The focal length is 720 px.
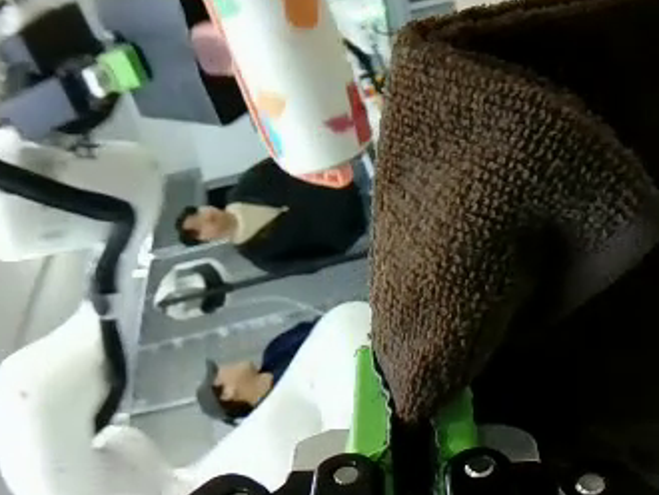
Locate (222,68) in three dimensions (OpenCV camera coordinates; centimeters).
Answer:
(-5.2, -8.5, 34.2)

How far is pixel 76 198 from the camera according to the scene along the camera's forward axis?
578 millimetres

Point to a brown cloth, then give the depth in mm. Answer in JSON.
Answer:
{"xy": [566, 278], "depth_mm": 114}

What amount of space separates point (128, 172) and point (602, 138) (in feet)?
1.86

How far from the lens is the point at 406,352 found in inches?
4.60

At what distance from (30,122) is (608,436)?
1.312 ft

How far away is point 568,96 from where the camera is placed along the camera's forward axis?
0.10 meters

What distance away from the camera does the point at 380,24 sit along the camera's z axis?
201.0cm

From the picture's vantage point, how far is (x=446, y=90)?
110 mm

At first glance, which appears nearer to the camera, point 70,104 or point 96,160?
point 70,104

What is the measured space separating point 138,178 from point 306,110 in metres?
0.37

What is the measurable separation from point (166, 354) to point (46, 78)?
4.03 meters

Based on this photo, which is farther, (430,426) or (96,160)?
(96,160)

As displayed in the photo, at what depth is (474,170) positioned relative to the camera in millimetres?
108

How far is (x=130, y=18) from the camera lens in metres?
0.37

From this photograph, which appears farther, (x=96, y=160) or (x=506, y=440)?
(x=96, y=160)

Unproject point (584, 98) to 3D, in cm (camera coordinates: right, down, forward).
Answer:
(4.3, -2.5, 11.5)

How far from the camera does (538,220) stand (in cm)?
10.7
